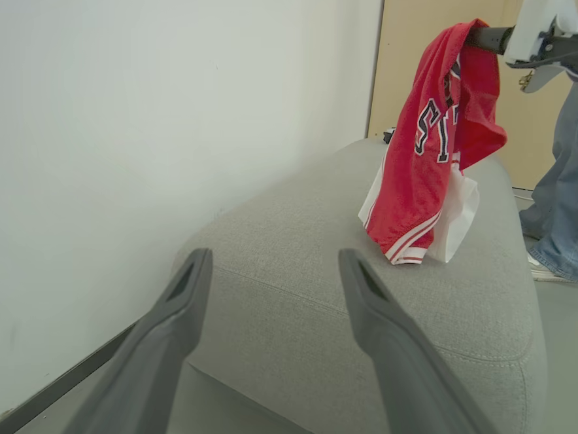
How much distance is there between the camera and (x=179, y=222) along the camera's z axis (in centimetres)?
85.0

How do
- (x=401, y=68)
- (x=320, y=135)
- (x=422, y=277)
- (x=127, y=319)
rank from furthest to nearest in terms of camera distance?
(x=401, y=68) → (x=320, y=135) → (x=127, y=319) → (x=422, y=277)

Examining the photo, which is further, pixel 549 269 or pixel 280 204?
pixel 549 269

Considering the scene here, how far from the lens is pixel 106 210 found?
0.663 meters

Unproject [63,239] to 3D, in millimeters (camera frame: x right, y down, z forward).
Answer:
(-440, 43, 596)

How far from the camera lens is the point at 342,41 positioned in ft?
4.957

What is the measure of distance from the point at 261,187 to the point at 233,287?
70.8 centimetres

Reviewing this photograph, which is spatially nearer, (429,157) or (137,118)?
(429,157)

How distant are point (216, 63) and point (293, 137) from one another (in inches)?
19.69

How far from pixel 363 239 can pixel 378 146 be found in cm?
71.0

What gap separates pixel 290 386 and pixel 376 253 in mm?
237

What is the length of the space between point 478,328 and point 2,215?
0.728 m

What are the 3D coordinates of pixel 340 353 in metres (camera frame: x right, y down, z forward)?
(0.066, 0.176, 0.401)

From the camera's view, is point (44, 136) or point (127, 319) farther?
point (127, 319)

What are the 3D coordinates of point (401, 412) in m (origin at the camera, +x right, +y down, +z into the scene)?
(0.024, 0.041, 0.064)

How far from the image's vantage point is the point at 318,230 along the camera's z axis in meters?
0.541

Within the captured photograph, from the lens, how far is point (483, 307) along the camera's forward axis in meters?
0.389

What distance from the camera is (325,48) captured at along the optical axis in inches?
53.48

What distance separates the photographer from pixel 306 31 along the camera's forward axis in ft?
3.941

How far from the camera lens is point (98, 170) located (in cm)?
62.9

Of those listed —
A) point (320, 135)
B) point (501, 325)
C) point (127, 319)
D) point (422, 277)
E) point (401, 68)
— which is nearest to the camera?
point (501, 325)

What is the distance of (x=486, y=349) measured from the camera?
352mm

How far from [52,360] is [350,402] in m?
0.613
